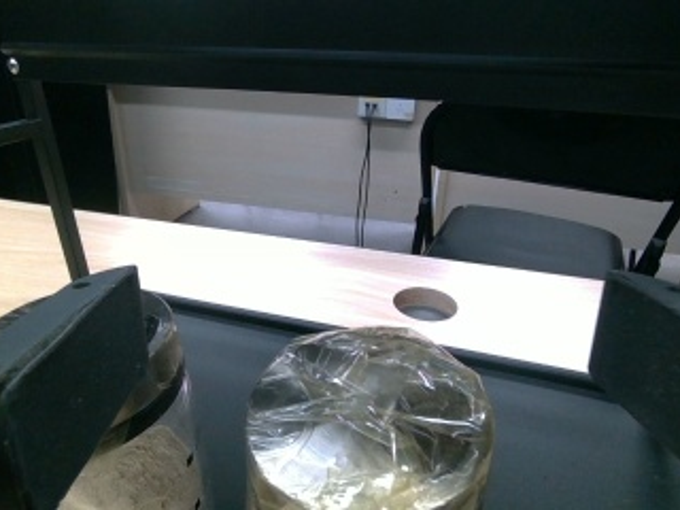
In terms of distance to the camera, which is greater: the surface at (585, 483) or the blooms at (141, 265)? I can't tell, because I don't see any blooms.
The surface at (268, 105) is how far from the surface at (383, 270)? Roughly 120.6 centimetres
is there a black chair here Yes
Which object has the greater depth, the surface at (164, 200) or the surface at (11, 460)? The surface at (164, 200)
